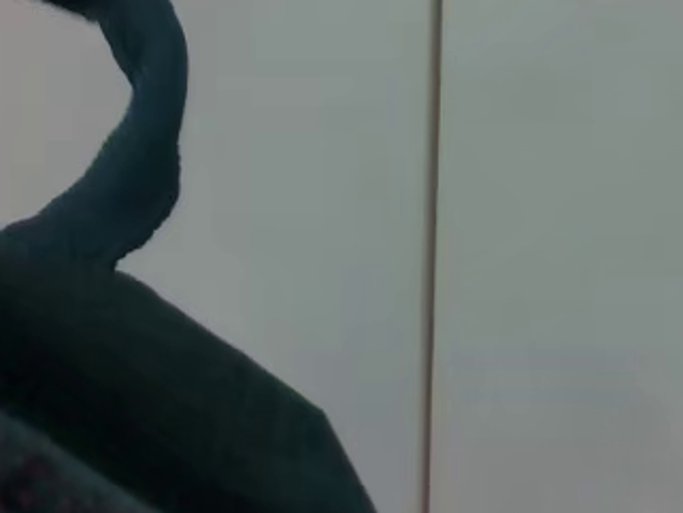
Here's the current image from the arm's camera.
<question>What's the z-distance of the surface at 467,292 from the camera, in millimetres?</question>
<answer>The z-distance from the camera to the surface at 467,292 is 423 mm.</answer>
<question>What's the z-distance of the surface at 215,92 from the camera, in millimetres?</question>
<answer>The z-distance from the camera to the surface at 215,92 is 458 mm.</answer>
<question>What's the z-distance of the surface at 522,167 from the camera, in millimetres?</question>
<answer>The z-distance from the camera to the surface at 522,167 is 411 mm.</answer>
